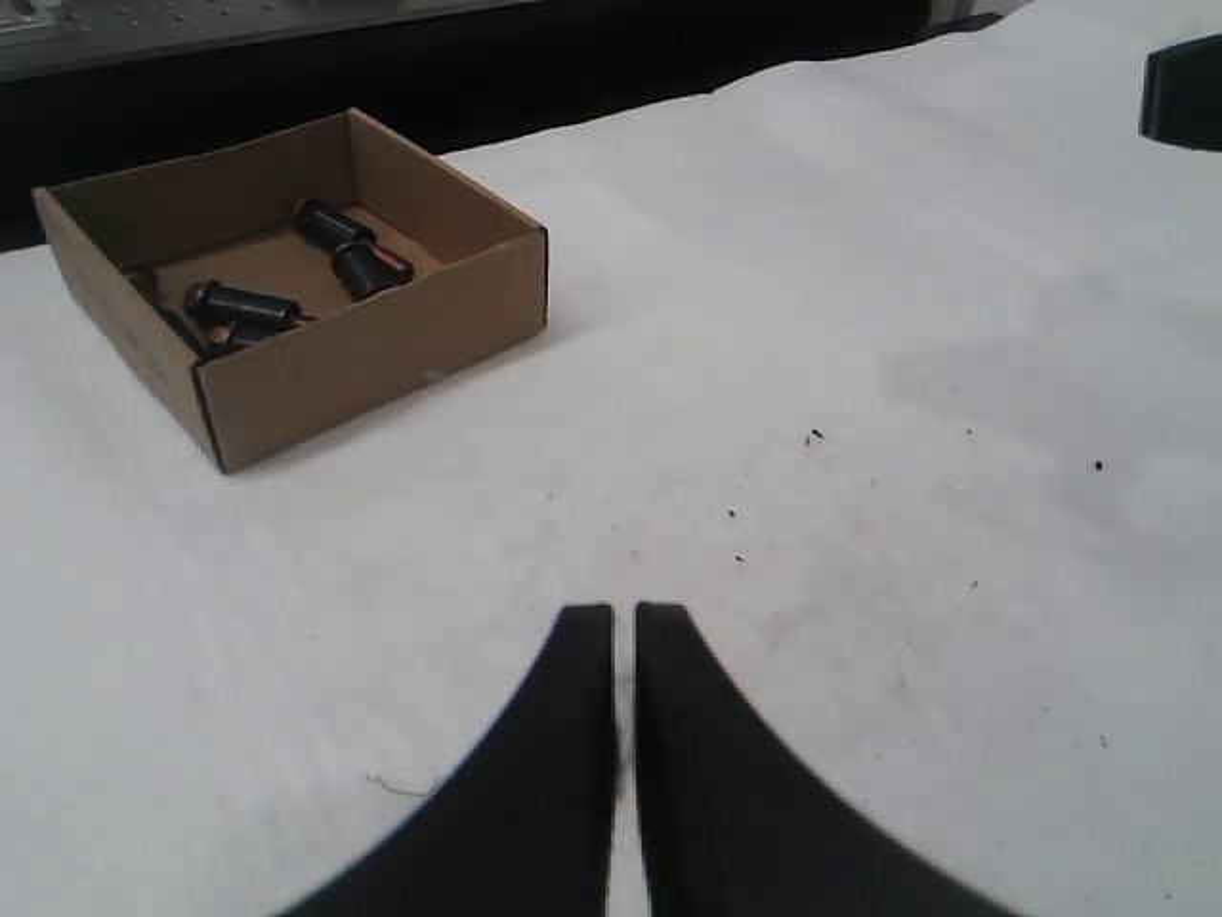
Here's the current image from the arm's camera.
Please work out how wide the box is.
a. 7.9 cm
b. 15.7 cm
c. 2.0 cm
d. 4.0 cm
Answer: b
